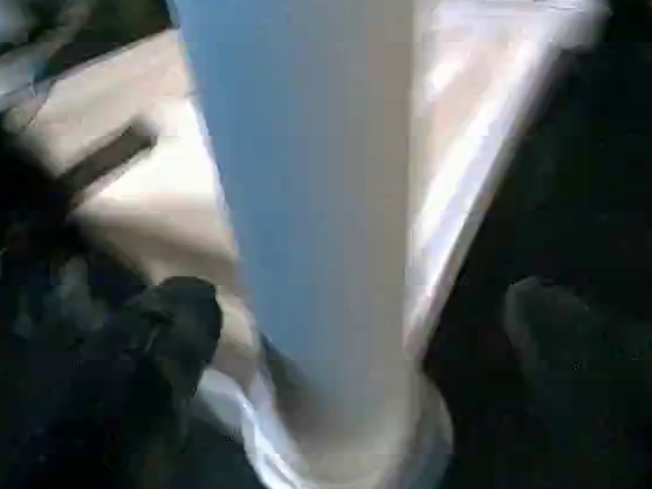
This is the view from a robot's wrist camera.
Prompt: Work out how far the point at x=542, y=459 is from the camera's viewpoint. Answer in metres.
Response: That's 0.176 metres.

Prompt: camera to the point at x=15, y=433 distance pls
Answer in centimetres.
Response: About 20.5 centimetres.

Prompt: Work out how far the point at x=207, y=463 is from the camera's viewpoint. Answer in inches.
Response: About 7.1 inches from the camera.

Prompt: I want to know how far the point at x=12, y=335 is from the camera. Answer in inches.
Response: The point at x=12, y=335 sits about 10.0 inches away.

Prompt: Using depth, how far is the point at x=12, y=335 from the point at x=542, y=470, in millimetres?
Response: It's about 270 millimetres.

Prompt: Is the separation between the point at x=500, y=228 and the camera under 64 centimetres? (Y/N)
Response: Y

